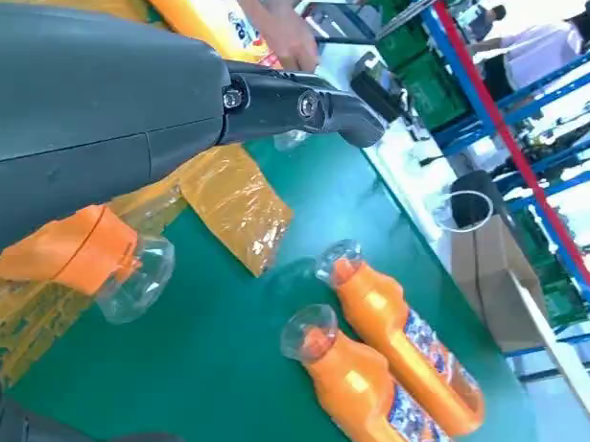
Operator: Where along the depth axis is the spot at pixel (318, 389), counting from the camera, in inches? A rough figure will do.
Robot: 15 in
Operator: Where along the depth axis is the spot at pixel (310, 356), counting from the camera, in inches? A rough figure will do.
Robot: 14 in
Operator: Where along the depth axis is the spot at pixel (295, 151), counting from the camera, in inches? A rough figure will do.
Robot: 22 in
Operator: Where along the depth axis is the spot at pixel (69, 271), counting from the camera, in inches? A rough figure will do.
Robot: 9 in
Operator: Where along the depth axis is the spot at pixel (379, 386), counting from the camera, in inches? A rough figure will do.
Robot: 15 in
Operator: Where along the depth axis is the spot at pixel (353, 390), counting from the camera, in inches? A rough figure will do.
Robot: 14 in
